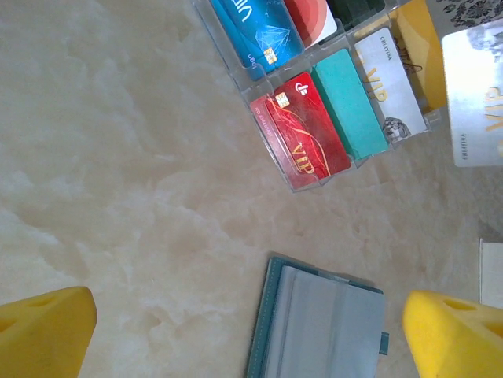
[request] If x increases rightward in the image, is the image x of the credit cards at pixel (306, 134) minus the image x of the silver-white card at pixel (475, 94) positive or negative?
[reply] Negative.
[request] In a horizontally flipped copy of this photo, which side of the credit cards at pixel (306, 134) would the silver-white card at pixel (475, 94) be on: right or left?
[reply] Left.
